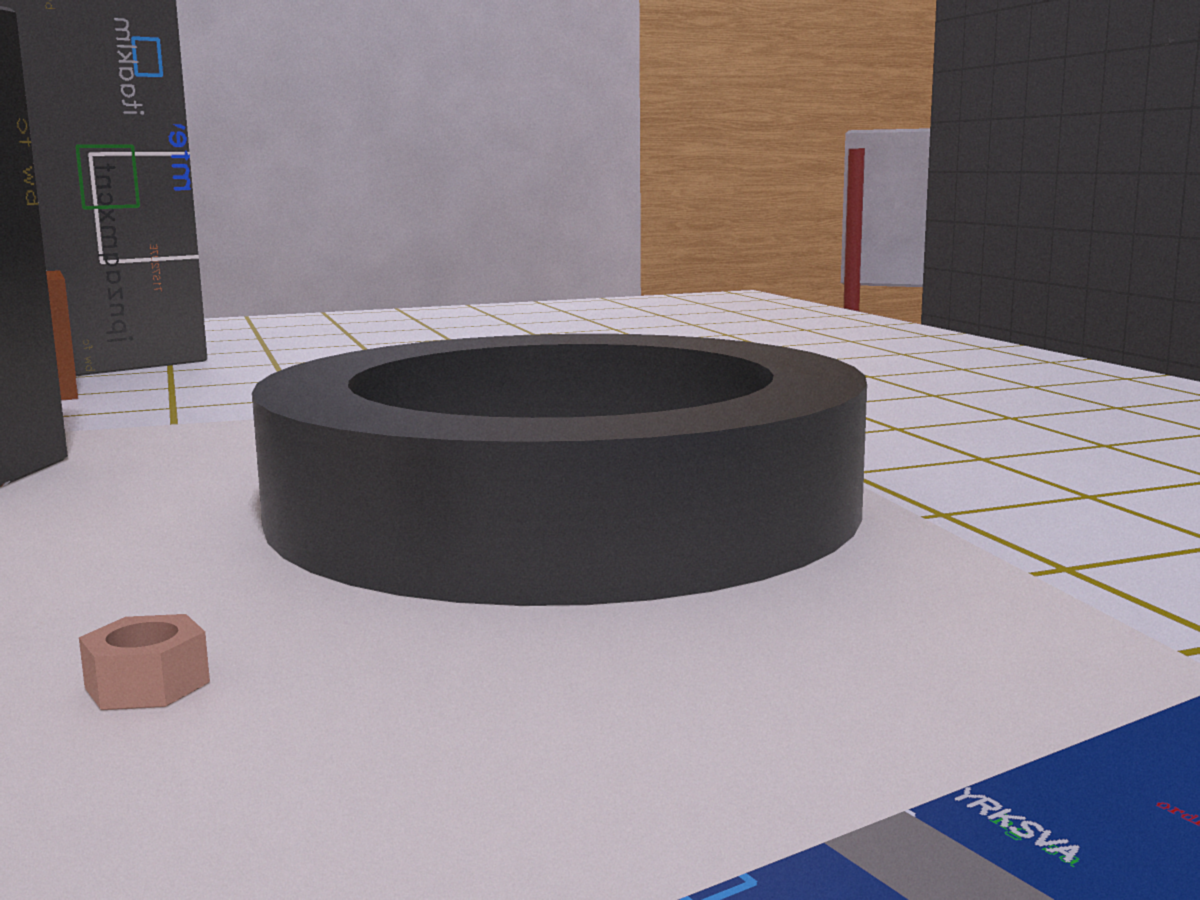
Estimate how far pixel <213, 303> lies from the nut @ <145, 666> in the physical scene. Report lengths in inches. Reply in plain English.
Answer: That's roughly 23.4 inches.
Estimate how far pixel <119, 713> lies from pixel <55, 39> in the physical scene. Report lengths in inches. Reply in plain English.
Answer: That's roughly 11.3 inches.
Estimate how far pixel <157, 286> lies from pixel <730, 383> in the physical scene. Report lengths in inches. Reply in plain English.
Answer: That's roughly 9.1 inches.
